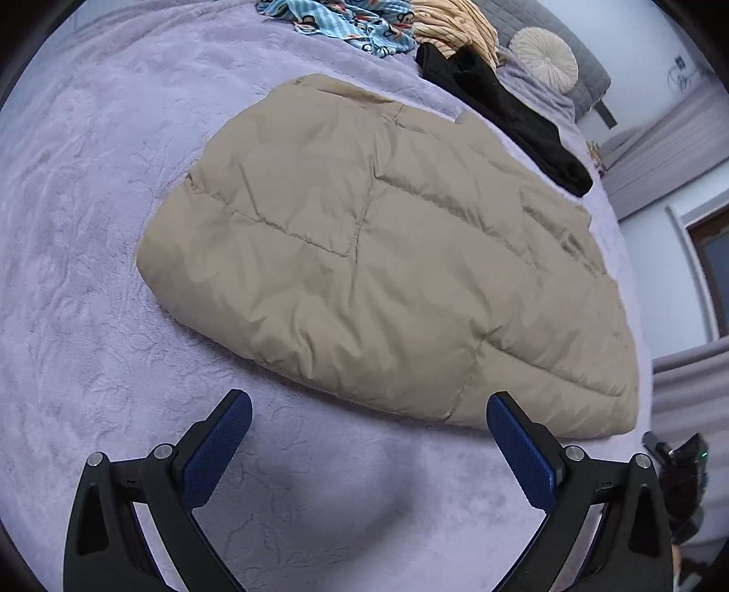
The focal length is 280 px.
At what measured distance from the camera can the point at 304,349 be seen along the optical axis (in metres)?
0.125

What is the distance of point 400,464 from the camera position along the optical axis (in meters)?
0.161

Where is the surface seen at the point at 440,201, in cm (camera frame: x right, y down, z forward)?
(4.7, -6.9, 16.5)

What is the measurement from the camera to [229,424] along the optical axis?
8.8cm

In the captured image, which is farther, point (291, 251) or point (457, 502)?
point (457, 502)

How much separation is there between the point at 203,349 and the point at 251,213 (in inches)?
3.18

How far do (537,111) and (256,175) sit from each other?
101.9cm

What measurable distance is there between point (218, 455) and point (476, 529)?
0.678 feet

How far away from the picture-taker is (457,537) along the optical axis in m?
0.153

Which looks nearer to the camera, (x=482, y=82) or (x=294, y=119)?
(x=294, y=119)

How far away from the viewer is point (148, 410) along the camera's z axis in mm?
113

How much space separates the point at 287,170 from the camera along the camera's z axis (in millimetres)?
145

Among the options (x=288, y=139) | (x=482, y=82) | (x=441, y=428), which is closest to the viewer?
(x=288, y=139)

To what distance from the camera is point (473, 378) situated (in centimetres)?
14.3

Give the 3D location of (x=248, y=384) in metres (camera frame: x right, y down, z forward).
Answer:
(-0.067, 0.042, 0.144)

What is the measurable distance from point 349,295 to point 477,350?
0.247ft

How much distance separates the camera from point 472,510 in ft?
0.546
